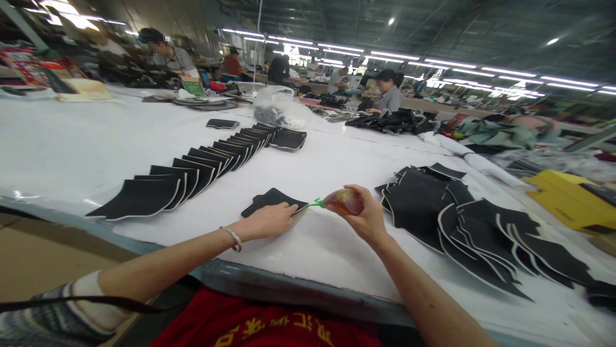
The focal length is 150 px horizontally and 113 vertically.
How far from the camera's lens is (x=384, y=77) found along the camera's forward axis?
5.160 ft

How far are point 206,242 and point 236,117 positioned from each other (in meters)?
0.943

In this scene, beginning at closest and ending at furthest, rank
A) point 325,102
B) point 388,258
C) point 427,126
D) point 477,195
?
point 388,258 < point 477,195 < point 427,126 < point 325,102

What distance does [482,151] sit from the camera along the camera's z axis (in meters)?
1.118

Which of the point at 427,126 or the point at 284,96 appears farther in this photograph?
the point at 427,126

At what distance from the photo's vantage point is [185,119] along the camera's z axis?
0.779 metres

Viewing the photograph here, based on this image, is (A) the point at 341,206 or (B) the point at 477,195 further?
(B) the point at 477,195

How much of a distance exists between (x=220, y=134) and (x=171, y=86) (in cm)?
134.6

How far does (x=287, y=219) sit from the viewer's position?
0.292 m

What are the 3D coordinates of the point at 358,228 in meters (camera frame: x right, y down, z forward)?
(0.091, 0.120, 0.259)

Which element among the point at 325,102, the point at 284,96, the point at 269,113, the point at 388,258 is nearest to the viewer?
the point at 388,258

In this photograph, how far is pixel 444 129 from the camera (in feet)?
4.236

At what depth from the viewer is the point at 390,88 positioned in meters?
1.609

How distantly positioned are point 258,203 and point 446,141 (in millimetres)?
1315

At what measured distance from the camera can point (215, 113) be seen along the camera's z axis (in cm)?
90.3

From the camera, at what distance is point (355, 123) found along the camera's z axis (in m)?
1.066

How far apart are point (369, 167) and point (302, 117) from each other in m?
0.524

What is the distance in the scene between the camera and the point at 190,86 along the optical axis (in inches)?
45.56

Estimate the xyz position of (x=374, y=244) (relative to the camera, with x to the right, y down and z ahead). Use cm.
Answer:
(11.7, 15.6, 25.6)

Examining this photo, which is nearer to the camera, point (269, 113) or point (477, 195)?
point (477, 195)

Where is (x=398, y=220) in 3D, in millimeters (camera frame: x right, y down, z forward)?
(243, 156, 393)

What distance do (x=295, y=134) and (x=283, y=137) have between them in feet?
0.206

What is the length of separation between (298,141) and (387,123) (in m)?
0.801
